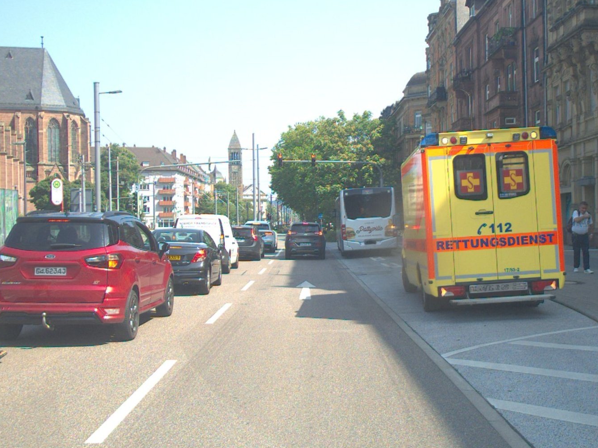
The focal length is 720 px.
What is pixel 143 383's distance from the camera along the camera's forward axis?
6.85 metres

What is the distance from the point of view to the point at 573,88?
111ft

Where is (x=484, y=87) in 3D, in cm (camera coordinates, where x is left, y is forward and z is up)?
(-1348, 5214, 947)

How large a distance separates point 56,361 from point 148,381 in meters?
1.74

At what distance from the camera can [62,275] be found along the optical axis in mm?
8951

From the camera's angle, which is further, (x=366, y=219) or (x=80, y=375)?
(x=366, y=219)

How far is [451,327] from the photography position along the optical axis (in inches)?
413

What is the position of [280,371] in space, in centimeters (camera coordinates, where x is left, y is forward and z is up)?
(19, 739, -144)

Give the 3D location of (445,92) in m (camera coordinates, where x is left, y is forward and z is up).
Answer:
(-13.23, 64.96, 11.37)

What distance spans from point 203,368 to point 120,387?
3.54 ft

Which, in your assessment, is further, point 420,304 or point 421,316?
point 420,304

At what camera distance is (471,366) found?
7535mm

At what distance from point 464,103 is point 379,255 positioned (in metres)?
28.1

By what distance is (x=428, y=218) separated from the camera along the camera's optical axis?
1100 centimetres

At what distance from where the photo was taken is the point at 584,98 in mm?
32809

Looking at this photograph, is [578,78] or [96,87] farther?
[96,87]

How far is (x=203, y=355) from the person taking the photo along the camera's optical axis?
8.33m

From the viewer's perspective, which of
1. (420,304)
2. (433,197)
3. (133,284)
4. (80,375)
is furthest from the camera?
(420,304)

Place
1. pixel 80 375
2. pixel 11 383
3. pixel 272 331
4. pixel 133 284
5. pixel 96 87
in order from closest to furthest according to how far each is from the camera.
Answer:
pixel 11 383 → pixel 80 375 → pixel 133 284 → pixel 272 331 → pixel 96 87

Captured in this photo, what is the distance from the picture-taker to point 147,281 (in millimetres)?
10158

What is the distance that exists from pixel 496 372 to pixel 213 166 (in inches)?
1719

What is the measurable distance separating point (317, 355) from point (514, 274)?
13.4ft

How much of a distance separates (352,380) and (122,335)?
362 cm
